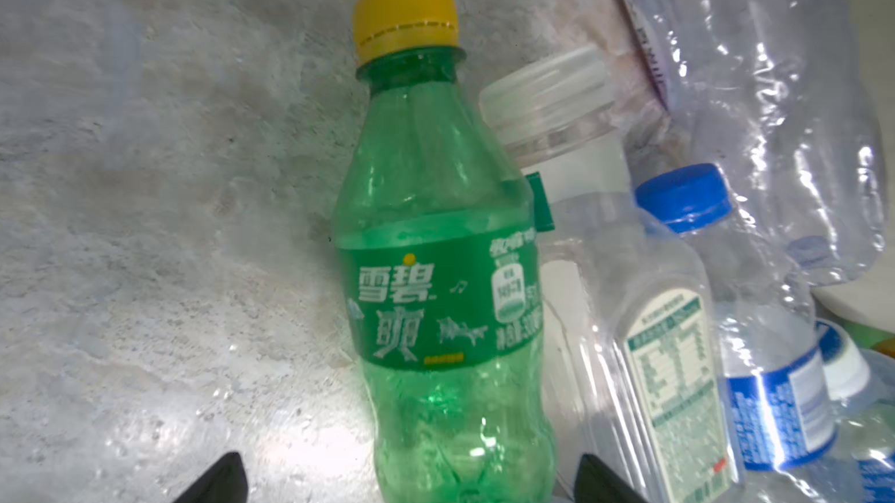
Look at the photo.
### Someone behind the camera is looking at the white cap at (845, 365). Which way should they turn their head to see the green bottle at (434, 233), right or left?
Left.

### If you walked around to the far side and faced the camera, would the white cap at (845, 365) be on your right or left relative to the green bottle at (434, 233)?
Left.

